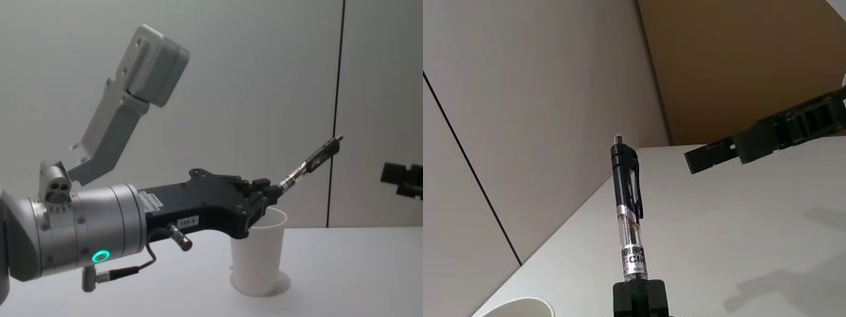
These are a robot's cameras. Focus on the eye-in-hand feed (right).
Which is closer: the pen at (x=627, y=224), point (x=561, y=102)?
the pen at (x=627, y=224)

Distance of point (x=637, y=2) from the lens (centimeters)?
around 90.5 centimeters

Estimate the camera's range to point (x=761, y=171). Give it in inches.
around 26.8 inches

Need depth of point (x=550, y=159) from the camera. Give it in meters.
around 0.658 meters

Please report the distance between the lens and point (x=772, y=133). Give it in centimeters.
around 22.2 centimeters

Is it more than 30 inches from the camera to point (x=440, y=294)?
no

